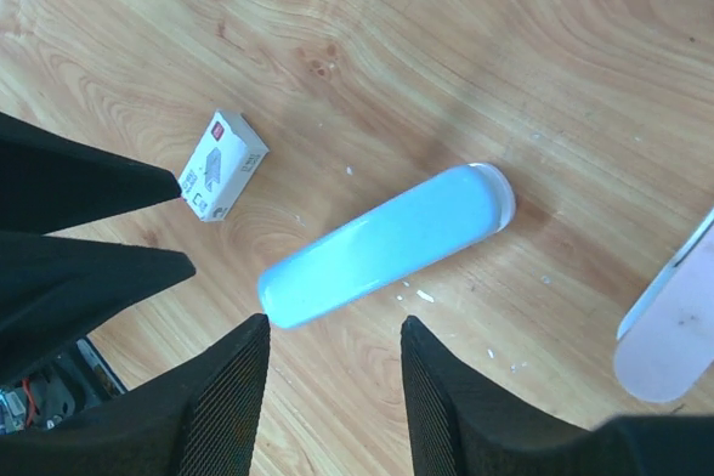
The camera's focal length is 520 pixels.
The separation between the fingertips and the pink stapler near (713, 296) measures 4.3 in.
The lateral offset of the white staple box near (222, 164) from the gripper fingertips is 2.5 in left.
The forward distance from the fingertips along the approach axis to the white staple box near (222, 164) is 5.3 in.
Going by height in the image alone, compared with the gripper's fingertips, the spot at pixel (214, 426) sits lower.
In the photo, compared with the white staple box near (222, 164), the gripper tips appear lower.
